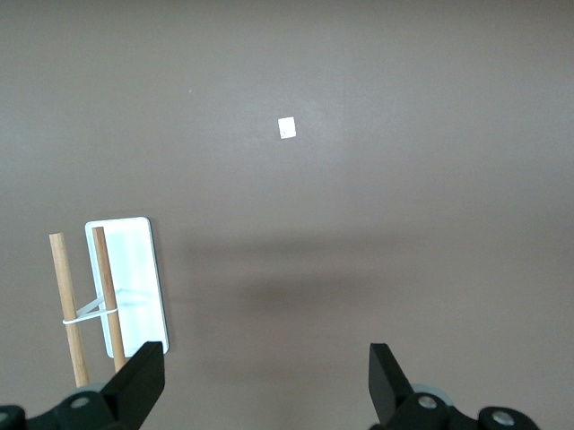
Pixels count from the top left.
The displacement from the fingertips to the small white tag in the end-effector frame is 0.3 cm to the right, 17.7 cm up and 39.3 cm forward.
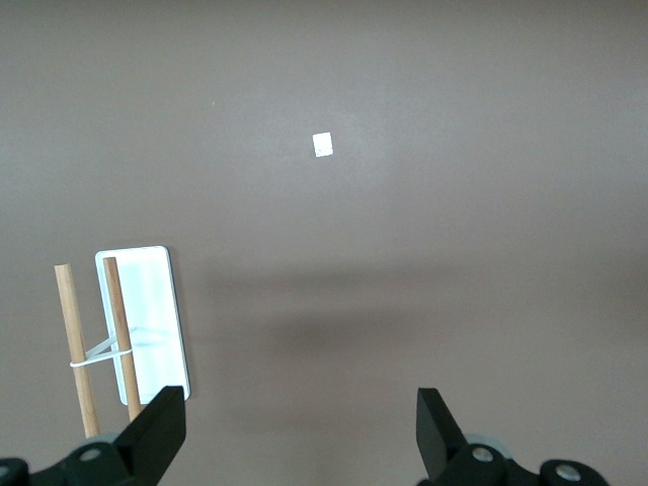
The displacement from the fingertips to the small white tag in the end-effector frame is 0.3 cm to the right, 17.3 cm up and 39.4 cm forward.
